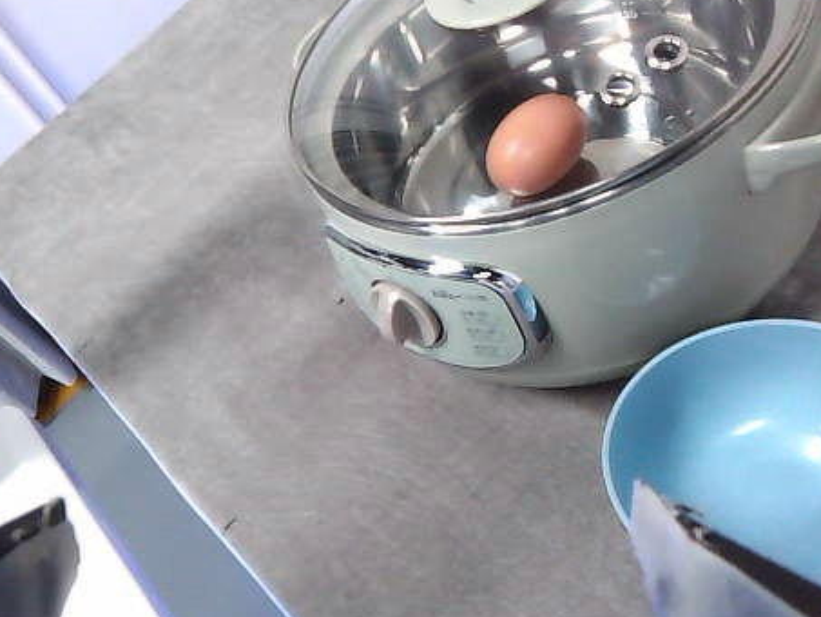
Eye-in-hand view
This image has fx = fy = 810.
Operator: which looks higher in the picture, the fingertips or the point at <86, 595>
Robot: The fingertips are higher in the picture.
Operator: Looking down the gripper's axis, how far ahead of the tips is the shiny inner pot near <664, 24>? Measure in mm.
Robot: Looks like 336 millimetres.
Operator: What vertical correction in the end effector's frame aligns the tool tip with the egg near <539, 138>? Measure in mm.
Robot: The up/down offset of the egg near <539, 138> from the tool axis, in the gripper's frame, is 29 millimetres up.
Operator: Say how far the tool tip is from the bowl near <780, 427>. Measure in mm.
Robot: Something like 281 millimetres.
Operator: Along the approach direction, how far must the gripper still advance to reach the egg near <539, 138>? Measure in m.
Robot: Approx. 0.304 metres.
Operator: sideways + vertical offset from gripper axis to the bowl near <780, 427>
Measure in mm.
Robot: To line the gripper up with the bowl near <780, 427> in its own frame, it should move 179 millimetres right and 80 millimetres down.
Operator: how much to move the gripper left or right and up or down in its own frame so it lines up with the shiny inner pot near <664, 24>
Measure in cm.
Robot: Move the gripper 15.4 centimetres right and 8.1 centimetres up.
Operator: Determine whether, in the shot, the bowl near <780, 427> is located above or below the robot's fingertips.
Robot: The bowl near <780, 427> appears above the robot's fingertips in the shot.
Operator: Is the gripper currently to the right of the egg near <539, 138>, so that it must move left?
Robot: No
